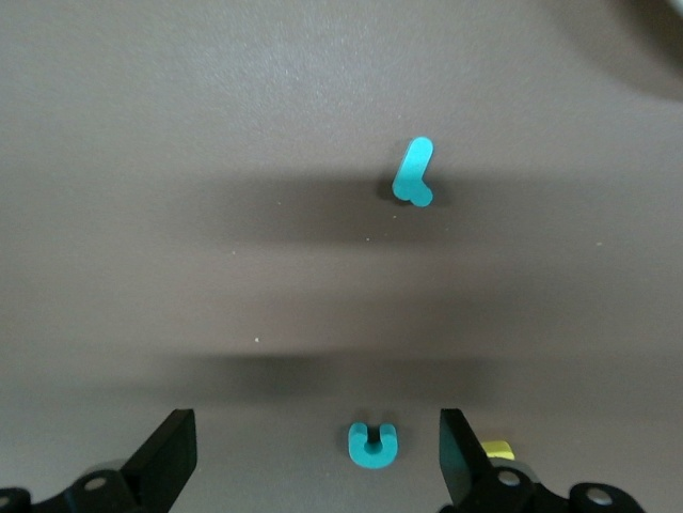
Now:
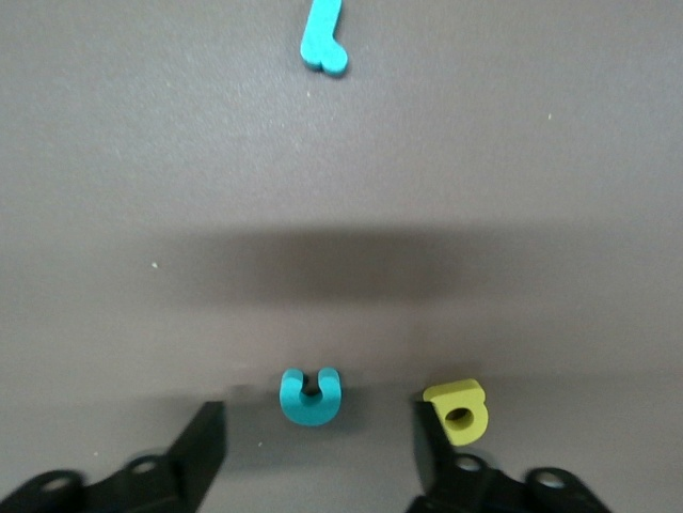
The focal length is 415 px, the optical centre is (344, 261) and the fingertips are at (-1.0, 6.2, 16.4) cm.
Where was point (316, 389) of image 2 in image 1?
[376, 439]
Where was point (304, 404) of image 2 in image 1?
[367, 450]
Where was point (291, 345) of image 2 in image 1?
[357, 404]
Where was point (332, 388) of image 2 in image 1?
[390, 441]
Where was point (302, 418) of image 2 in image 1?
[365, 461]
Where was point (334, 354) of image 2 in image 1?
[393, 414]
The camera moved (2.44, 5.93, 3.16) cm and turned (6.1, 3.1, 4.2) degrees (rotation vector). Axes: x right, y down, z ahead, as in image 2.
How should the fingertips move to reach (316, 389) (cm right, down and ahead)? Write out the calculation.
In image 1: (376, 439)
Lens distortion: small
Corrected for the turn = (376, 439) rotated by (-6.1, -3.1, -4.2) degrees = (370, 491)
Shift in y = 491 - 389 = 102 px
Pixels from centre = 491 - 261 = 230 px
Depth = (focal length * move down - pixels from centre * move ahead) / shift = (415 * 5.93 - 230 * 3.16) / 102 = (2460.95 - 726.8) / 102 = 1734.15 / 102 = 17.0 cm
Right of the camera = (x - centre x) * depth / focal length = (316 - 344) * 17.0 / 415 = -1.1 cm
Down from the camera = (y - centre y) * depth / focal length = (389 - 261) * 17.0 / 415 = 5.2 cm
Offset = (right, down, depth) - fingertips = (-1.1, 5.2, 17.0) - (-1.0, 6.2, 16.4) = (-0.1, -1.0, 0.6) cm
Would the fingertips close on that exact spot? maybe
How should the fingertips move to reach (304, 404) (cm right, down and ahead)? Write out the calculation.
In image 1: (367, 450)
Lens distortion: small
Corrected for the turn = (367, 450) rotated by (-6.1, -3.1, -4.2) degrees = (361, 504)
Shift in y = 504 - 404 = 100 px
Pixels from centre = 504 - 261 = 243 px
Depth = (focal length * move down - pixels from centre * move ahead) / shift = (415 * 5.93 - 243 * 3.16) / 100 = (2460.95 - 767.88) / 100 = 1693.07 / 100 = 16.9 cm
Right of the camera = (x - centre x) * depth / focal length = (304 - 344) * 16.9 / 415 = -1.6 cm
Down from the camera = (y - centre y) * depth / focal length = (404 - 261) * 16.9 / 415 = 5.8 cm
Offset = (right, down, depth) - fingertips = (-1.6, 5.8, 16.9) - (-1.0, 6.2, 16.4) = (-0.6, -0.4, 0.5) cm
Would the fingertips close on that exact spot? maybe
